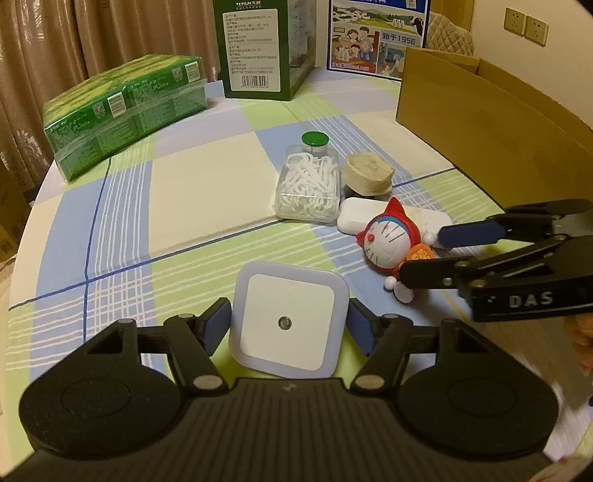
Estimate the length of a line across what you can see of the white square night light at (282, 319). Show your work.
Actual size ≈ 5.7 cm
Endpoints: (232, 311), (343, 330)
Size in pixels = √((343 - 232)² + (330 - 311)²) = 113 px
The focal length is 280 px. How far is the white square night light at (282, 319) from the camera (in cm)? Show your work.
Depth = focal length × actual size / size in pixels = 280 × 5.7 / 113 = 14.1 cm
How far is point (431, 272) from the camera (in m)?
0.14
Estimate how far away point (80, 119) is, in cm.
27.0
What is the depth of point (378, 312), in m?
0.19
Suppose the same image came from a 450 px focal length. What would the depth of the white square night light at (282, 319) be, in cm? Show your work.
Depth = focal length × actual size / size in pixels = 450 × 5.7 / 113 = 22.7 cm
